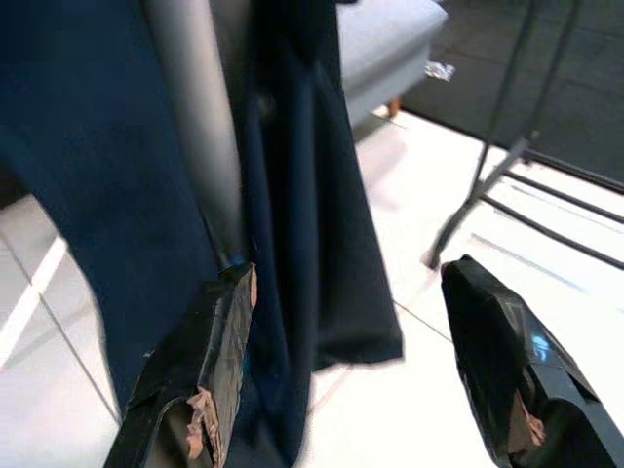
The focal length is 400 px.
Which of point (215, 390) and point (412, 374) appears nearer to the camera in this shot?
point (215, 390)

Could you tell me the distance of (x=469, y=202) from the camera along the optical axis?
2.843 ft

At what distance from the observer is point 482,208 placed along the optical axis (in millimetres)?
948

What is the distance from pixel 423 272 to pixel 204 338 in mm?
838

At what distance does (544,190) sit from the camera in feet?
2.912

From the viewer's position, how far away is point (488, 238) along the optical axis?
2.932 ft

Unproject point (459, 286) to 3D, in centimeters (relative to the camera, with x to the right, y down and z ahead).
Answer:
(3.5, 1.3, 9.3)

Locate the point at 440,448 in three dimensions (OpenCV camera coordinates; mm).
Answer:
(211, 360, 650)

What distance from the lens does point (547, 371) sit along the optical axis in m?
0.064

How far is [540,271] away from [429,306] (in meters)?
0.248

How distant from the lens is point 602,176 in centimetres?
92.0

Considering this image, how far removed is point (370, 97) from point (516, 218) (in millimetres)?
415

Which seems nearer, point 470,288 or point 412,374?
point 470,288

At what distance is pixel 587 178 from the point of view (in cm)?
94.9

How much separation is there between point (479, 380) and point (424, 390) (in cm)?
70.3

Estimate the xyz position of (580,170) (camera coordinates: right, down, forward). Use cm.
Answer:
(63.9, -14.1, 93.8)

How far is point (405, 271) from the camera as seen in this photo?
87.5 centimetres

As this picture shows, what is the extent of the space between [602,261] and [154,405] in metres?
0.971

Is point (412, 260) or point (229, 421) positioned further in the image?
point (412, 260)

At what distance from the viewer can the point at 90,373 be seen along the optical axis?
81.9 centimetres

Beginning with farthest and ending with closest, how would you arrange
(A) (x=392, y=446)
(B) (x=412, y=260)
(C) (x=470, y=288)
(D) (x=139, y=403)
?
(B) (x=412, y=260), (A) (x=392, y=446), (C) (x=470, y=288), (D) (x=139, y=403)

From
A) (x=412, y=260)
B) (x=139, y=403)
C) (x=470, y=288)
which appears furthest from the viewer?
(x=412, y=260)
